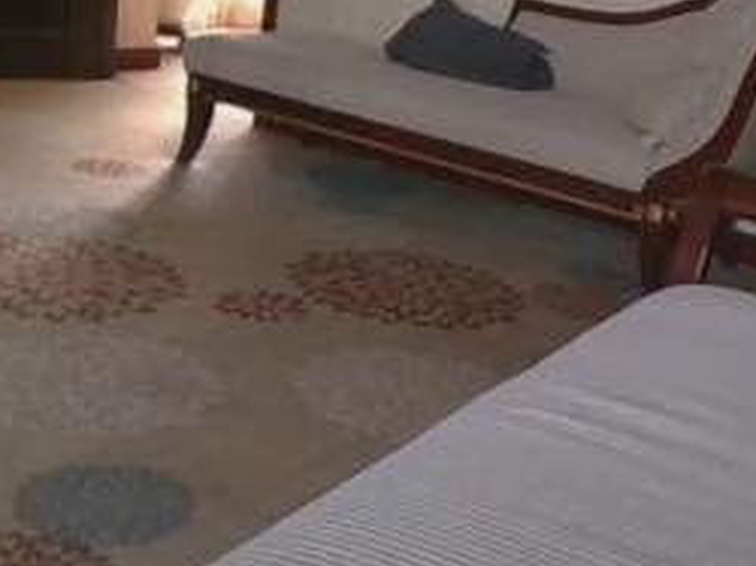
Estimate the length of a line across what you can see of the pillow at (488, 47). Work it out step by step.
Actual span ≈ 43.3 cm
Endpoints: (402, 26), (549, 62)
Span in pixels = sqrt((549 - 402)^2 + (62 - 26)^2) = 151 px
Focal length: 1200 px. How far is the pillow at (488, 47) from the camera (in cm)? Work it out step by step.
Depth = focal length * actual span / span in pixels = 1200 * 43.3 / 151 = 344.1 cm
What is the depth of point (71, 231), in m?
2.644
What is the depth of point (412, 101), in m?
3.101
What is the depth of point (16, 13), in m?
3.955
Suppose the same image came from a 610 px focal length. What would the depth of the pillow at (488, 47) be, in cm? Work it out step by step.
Depth = focal length * actual span / span in pixels = 610 * 43.3 / 151 = 174.9 cm
